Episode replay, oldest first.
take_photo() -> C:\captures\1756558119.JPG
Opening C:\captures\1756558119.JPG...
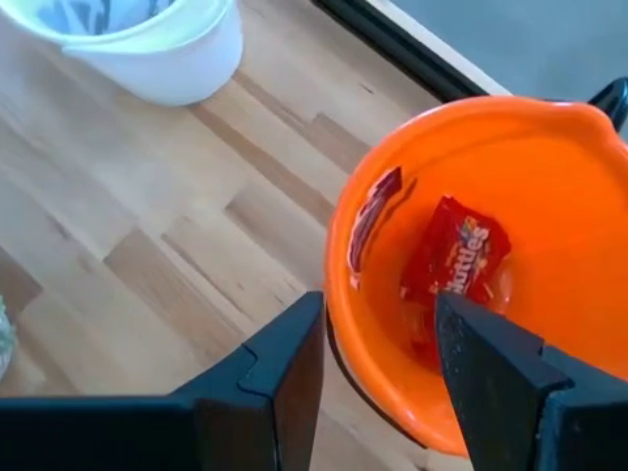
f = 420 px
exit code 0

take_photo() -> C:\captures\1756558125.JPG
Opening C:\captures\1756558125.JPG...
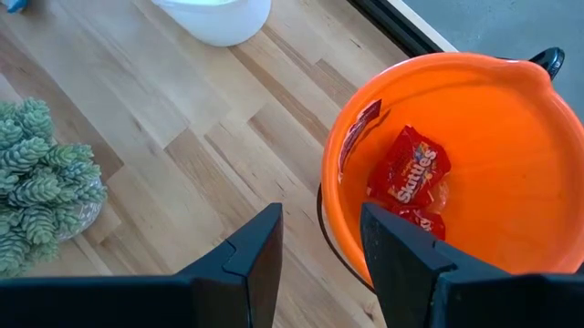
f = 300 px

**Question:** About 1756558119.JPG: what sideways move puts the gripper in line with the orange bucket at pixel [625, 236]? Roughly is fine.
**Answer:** 13 cm right

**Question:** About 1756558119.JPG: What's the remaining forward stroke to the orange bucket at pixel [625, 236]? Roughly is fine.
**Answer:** 11 cm

